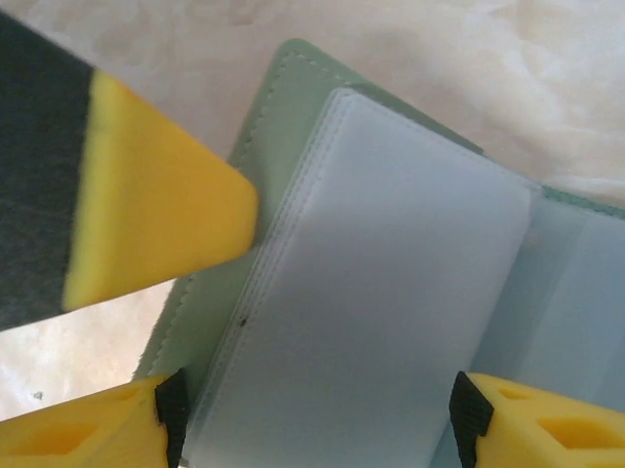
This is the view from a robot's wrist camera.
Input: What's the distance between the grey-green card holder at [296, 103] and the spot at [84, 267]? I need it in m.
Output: I'd say 0.055 m.
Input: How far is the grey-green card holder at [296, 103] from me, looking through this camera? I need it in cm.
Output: Around 9.0 cm.
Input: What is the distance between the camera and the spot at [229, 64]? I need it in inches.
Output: Roughly 6.3 in.
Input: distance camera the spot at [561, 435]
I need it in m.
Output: It's about 0.070 m away.
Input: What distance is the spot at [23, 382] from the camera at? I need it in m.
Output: Estimated at 0.176 m.
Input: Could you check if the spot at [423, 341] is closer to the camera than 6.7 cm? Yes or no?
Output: no
